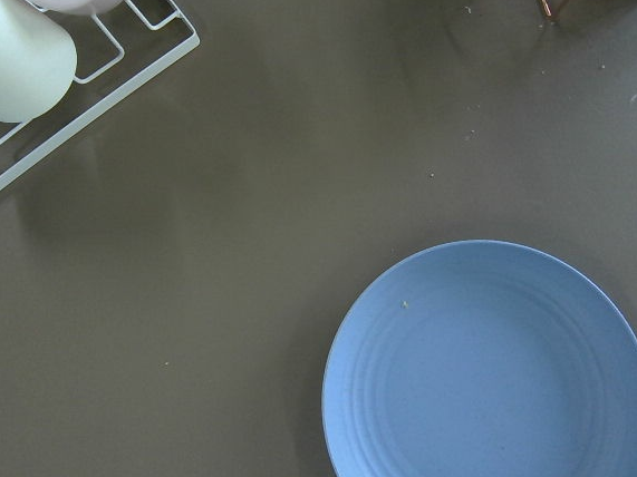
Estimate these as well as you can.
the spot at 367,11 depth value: 17 inches.
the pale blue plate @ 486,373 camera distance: 15 inches.
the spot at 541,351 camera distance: 15 inches.
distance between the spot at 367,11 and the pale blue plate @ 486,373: 12 inches.
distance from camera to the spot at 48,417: 15 inches.
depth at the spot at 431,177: 16 inches.
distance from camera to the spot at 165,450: 15 inches.
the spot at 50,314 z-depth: 16 inches.
